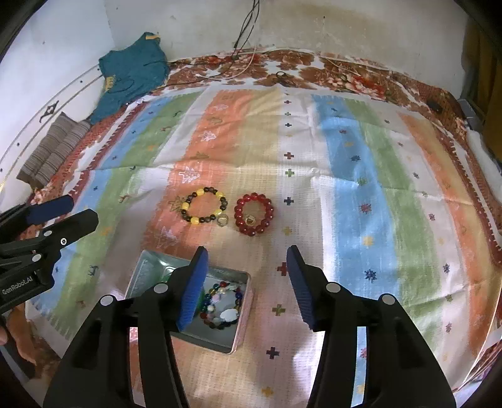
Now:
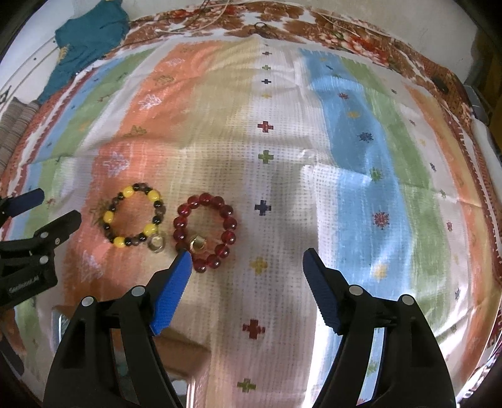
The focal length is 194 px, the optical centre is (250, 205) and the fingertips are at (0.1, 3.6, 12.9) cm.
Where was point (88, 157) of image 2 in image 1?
[164, 168]
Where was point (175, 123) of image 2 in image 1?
[229, 152]
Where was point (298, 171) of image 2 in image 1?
[309, 180]
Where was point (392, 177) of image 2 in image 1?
[374, 182]
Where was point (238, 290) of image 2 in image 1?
[275, 245]
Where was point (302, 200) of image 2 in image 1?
[312, 196]
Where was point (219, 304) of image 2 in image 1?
[262, 255]
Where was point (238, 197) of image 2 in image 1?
[274, 195]
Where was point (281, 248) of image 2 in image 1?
[300, 221]
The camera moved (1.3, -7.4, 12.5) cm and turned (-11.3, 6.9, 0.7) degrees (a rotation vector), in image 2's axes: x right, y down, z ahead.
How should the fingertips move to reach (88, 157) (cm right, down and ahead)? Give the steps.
In image 1: (164, 168)
Lens distortion: too large to triangulate
Depth by eye ≈ 20.1 cm
Right of the camera ≈ -23.5 cm
Down from the camera ≈ -7.0 cm
From the fingertips = (right, down, depth) − fingertips = (-23.5, -7.0, 20.1) − (0.1, 3.6, 12.9) = (-23.6, -10.6, 7.2) cm
Would closing now pinch that exact spot? no
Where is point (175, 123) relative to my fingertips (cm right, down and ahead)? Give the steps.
In image 1: (229, 152)
Lens distortion: too large to triangulate
Depth by eye ≈ 23.6 cm
Right of the camera ≈ -10.4 cm
Down from the camera ≈ -11.3 cm
From the fingertips = (right, down, depth) − fingertips = (-10.4, -11.3, 23.6) − (0.1, 3.6, 12.9) = (-10.5, -14.9, 10.7) cm
Would closing now pinch that exact spot? no
